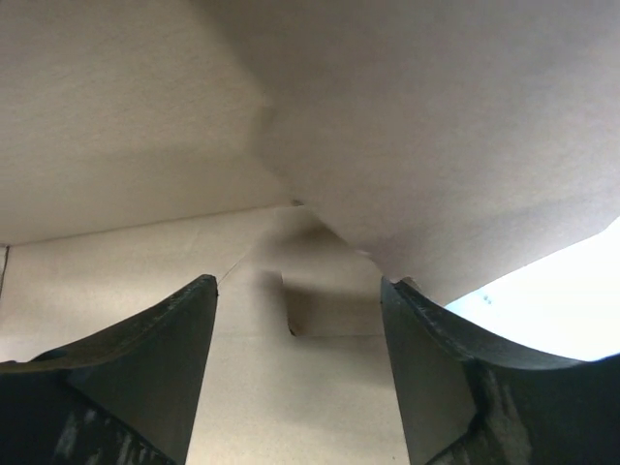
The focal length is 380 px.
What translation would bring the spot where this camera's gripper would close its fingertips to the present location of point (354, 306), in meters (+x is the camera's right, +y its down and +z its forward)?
(0.024, 0.011, 0.014)

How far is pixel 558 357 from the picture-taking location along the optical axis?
6.9 cm

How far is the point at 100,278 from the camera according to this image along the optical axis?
0.218 metres

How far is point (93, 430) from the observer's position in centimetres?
6.7

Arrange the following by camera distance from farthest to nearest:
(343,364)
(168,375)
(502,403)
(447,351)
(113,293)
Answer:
(113,293) → (343,364) → (168,375) → (447,351) → (502,403)

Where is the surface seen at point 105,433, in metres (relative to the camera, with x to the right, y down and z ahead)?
(-0.039, 0.037, 0.070)

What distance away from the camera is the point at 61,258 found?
0.228 meters

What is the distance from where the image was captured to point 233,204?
17.4 cm

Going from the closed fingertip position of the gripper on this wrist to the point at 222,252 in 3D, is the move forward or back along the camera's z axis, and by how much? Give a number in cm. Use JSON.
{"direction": "forward", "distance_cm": 3.5}

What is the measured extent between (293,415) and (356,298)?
2.64 inches

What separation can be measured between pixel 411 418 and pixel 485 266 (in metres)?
0.066

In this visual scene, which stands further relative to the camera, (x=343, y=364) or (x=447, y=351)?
(x=343, y=364)

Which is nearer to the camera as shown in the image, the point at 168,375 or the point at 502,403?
the point at 502,403

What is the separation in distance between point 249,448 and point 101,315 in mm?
114

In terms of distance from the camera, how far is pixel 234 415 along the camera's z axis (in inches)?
7.58

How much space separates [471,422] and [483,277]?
8.8 cm

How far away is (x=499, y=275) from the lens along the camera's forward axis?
14.2 centimetres

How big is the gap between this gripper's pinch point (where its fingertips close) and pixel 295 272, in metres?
0.022

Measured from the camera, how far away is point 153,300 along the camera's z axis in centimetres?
20.4

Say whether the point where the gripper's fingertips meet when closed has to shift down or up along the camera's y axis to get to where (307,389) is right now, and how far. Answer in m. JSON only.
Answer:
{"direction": "down", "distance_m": 0.052}

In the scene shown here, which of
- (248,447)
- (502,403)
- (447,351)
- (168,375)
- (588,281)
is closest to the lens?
(502,403)

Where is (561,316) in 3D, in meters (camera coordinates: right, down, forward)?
(0.089, 0.029, 0.135)

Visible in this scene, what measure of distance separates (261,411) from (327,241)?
0.092m

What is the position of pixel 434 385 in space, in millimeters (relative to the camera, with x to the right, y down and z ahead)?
(27, 34, 85)

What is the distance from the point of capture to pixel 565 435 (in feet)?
0.151

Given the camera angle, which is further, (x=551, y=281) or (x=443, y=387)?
(x=551, y=281)
